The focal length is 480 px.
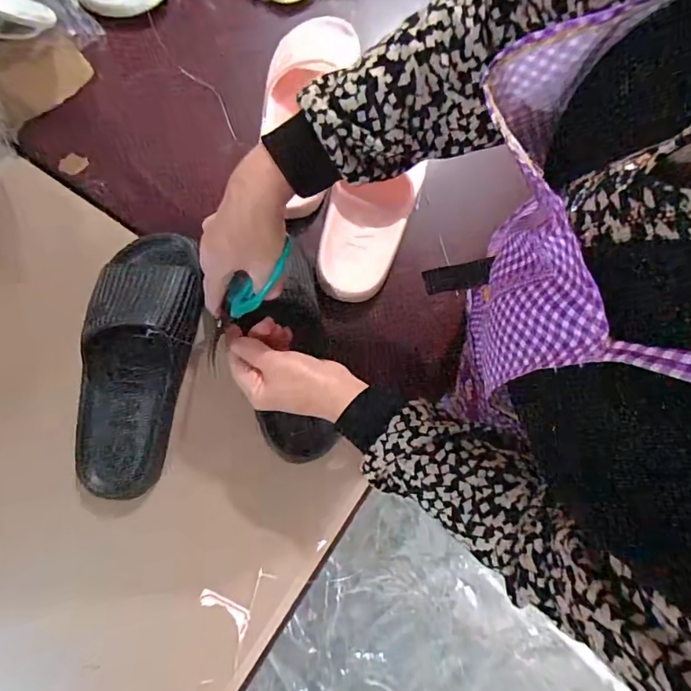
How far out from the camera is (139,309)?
46.8 centimetres

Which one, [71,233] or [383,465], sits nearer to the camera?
[383,465]

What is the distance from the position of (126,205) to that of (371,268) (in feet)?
0.993

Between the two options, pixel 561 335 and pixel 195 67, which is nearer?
pixel 561 335

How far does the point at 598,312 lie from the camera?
0.211 meters

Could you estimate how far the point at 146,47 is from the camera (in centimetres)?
58.6

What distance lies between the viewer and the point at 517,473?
363 mm

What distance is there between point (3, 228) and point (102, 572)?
1.289ft

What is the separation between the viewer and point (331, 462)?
525 millimetres

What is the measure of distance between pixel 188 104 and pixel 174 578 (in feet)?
1.792

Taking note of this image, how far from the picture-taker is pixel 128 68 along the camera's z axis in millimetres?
582

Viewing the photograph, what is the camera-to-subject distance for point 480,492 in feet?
1.175

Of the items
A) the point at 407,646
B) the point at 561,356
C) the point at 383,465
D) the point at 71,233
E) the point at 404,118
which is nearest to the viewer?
the point at 561,356

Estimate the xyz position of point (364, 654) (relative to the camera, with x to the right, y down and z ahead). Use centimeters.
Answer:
(4.6, 73.2, 113.6)

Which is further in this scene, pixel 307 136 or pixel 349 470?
pixel 349 470

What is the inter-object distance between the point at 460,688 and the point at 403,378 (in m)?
1.055

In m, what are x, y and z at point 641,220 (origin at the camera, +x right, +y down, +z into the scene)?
(0.121, -0.051, 0.197)

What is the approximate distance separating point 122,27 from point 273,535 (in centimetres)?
62.4

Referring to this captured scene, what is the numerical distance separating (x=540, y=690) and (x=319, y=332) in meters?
1.226

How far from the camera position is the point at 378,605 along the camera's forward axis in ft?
3.968

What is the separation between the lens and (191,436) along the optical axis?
0.511 m

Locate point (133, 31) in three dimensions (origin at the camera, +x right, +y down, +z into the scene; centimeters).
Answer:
(-25.8, -38.3, 58.5)

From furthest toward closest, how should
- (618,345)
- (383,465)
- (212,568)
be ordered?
(212,568)
(383,465)
(618,345)
